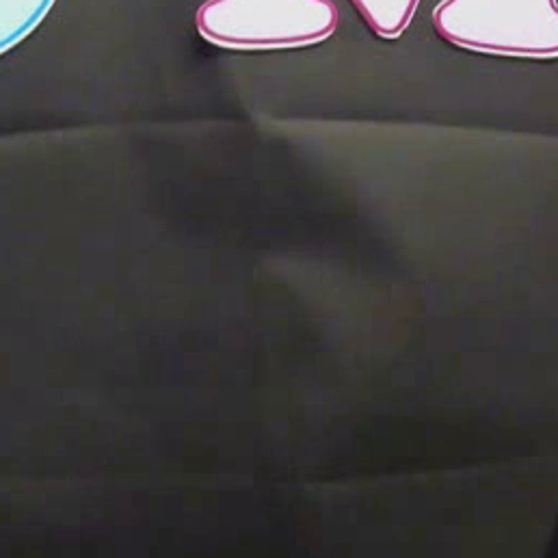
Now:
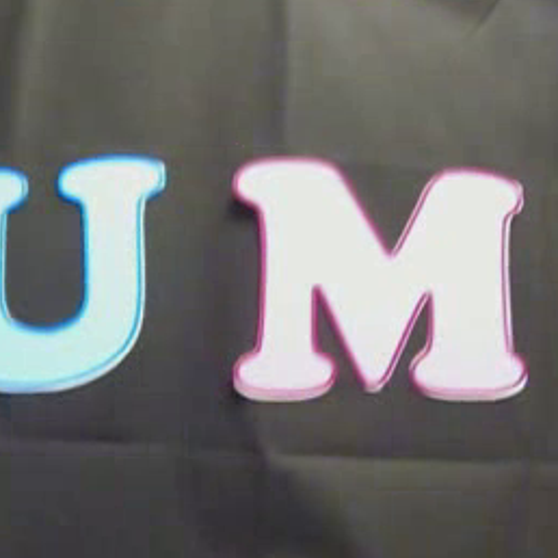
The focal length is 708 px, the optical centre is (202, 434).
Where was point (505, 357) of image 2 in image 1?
[549, 14]
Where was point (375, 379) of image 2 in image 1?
[389, 24]
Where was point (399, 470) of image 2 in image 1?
[431, 138]
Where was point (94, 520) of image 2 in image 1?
[29, 243]
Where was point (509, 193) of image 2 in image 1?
out of view
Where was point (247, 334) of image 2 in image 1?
out of view
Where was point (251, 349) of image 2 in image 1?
out of view
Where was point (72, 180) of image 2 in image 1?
out of view
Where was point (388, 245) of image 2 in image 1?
out of view
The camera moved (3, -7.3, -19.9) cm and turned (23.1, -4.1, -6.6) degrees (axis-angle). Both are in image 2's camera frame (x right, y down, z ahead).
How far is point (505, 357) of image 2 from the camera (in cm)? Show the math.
Same point in image 1: (549, 14)
Lens distortion: too large to triangulate
Depth ≈ 76.4 cm
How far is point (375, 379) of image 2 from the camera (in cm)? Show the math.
Same point in image 1: (389, 24)
Lens distortion: too large to triangulate
Depth ≈ 77.9 cm
